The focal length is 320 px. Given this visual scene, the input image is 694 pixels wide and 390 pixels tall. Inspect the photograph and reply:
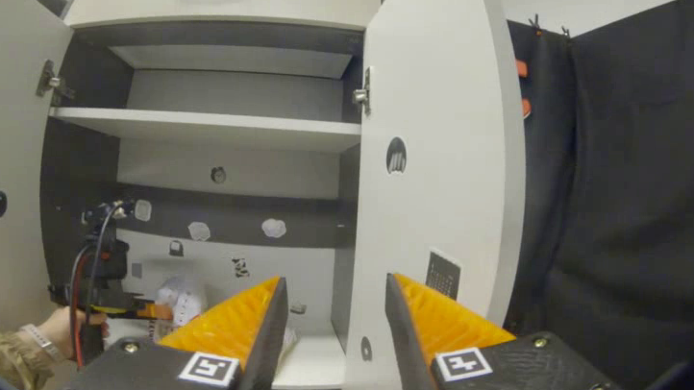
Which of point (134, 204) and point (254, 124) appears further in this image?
point (134, 204)

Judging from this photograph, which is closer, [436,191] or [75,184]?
[436,191]

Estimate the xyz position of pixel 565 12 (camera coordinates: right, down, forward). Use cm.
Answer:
(91.5, -78.2, 79.2)

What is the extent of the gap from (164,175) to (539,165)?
3.233 feet

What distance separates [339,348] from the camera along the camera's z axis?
1.790 ft

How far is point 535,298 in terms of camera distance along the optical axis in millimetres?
833

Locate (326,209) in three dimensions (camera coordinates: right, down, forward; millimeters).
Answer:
(-44, 37, 657)

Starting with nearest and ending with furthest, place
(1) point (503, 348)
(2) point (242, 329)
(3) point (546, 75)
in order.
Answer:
(1) point (503, 348) → (2) point (242, 329) → (3) point (546, 75)

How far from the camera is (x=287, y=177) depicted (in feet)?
2.10

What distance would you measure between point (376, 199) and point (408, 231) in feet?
0.28

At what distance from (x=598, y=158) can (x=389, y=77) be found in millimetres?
860

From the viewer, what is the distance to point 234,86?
0.59 metres

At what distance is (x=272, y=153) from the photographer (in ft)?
2.07

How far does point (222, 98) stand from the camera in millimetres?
586

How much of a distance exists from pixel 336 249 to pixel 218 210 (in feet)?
0.87

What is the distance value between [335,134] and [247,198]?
1.035 ft

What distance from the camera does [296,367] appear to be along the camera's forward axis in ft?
1.51

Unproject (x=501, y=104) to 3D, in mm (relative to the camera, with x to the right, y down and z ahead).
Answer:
(76, -47, 130)

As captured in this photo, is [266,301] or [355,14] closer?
[266,301]

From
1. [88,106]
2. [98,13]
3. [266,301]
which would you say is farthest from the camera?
[88,106]

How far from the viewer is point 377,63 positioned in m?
0.31

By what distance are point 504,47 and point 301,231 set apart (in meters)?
0.58

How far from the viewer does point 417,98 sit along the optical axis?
219 millimetres
